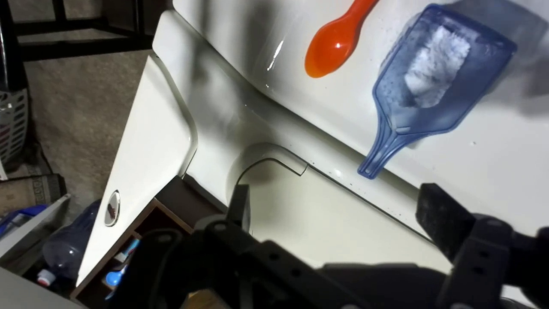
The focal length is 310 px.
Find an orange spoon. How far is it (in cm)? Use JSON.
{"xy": [334, 41], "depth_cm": 26.4}
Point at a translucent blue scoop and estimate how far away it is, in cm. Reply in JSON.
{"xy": [448, 57], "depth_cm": 22.1}
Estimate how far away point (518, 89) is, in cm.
26.5
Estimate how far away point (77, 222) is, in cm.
162.5
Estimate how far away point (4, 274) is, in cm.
153.6
